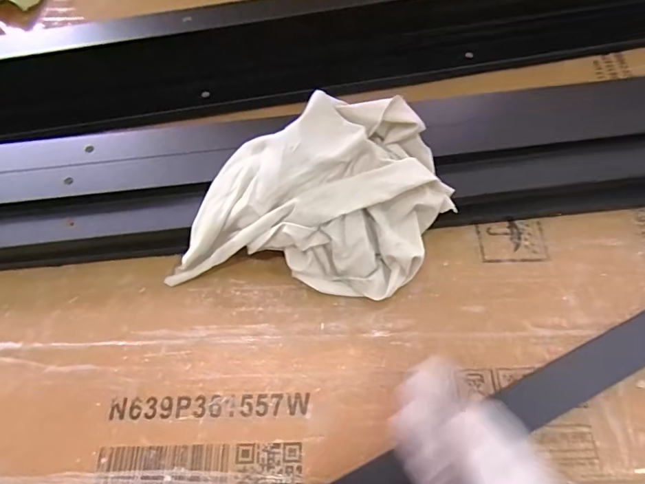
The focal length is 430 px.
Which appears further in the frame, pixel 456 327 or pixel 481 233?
pixel 481 233

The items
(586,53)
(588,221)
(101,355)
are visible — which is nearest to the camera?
(101,355)

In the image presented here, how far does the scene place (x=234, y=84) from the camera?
0.58 m

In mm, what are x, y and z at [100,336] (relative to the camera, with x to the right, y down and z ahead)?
(-201, 86, 393)

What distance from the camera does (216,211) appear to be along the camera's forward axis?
38.8 cm

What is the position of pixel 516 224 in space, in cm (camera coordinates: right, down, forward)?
(19.3, -1.7, 43.0)

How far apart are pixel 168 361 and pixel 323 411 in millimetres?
143

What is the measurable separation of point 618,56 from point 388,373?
0.47m

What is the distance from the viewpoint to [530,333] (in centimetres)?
38.2

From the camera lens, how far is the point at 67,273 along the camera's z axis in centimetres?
42.1

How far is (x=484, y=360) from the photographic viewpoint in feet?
1.22

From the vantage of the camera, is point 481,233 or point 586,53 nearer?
point 481,233

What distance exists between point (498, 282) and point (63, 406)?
396 millimetres

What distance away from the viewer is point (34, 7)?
0.58m

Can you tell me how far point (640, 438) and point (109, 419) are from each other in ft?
1.39

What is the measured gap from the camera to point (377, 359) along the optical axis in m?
0.37

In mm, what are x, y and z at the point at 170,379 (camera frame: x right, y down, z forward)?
(-130, 119, 372)

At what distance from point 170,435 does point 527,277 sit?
0.34 meters

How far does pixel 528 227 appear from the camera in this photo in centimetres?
42.9

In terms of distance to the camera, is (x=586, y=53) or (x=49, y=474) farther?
(x=586, y=53)

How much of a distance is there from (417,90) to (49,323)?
1.456 feet

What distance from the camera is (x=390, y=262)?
1.277 ft

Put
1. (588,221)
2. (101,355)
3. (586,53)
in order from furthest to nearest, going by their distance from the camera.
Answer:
(586,53) → (588,221) → (101,355)
